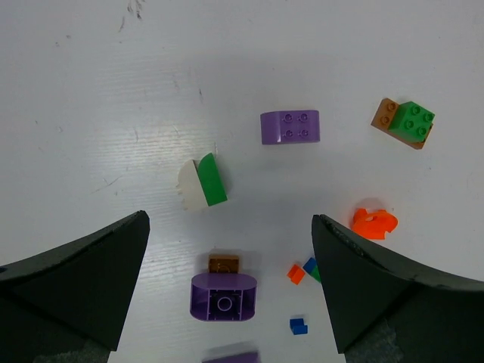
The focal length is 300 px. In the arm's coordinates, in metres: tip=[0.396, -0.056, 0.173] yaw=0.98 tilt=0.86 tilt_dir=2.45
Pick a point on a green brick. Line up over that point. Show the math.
Green brick: at (411, 124)
Spot straight below the gripper: (218, 197)
Offset right in the picture ≈ 0.197 m
Offset up in the picture ≈ 0.077 m
Picture right, in the arm's axes = (cos(yaw), sin(yaw)) = (cos(0.98), sin(0.98)) = (0.557, 0.830)
Picture up, in the arm's axes = (-sin(yaw), cos(yaw)) = (-0.830, 0.557)
Move = offset right × picture right + offset up × picture up = 0.197 × (0.557, 0.830) + 0.077 × (-0.830, 0.557) = (0.046, 0.206) m
Goal = tip + move = (0.396, -0.056) + (0.046, 0.206) = (0.442, 0.150) m
Distance to move = √(0.046² + 0.206²) = 0.211 m
Lined up already (within 0.02 m)? 0.211 ≥ 0.02, so no
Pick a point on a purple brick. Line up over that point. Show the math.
Purple brick: at (281, 126)
Spot straight below the gripper: (218, 197)
Offset right in the picture ≈ 0.061 m
Offset up in the picture ≈ 0.070 m
Picture right, in the arm's axes = (cos(yaw), sin(yaw)) = (cos(0.98), sin(0.98)) = (0.557, 0.830)
Picture up, in the arm's axes = (-sin(yaw), cos(yaw)) = (-0.830, 0.557)
Move = offset right × picture right + offset up × picture up = 0.061 × (0.557, 0.830) + 0.070 × (-0.830, 0.557) = (-0.024, 0.090) m
Goal = tip + move = (0.396, -0.056) + (-0.024, 0.090) = (0.372, 0.034) m
Distance to move = √((-0.024)² + 0.090²) = 0.093 m
Lined up already (within 0.02 m)? 0.093 ≥ 0.02, so no
